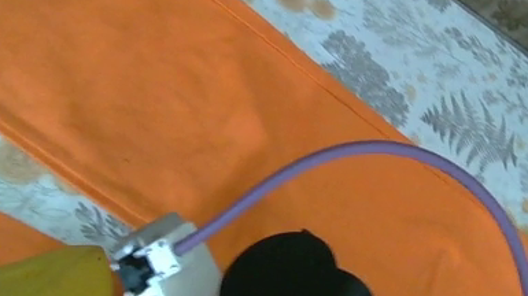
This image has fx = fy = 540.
<question>How much more forward travel do the fingers need to be level with the orange cloth located at <88, 43>? Reply in plain English.</question>
<answer>Around 0.35 meters forward.</answer>
<question>For the orange cloth located at <88, 43>, what's the left/right correction for the gripper? Reply in plain English.</question>
<answer>Looks like 0.21 meters to the left.</answer>
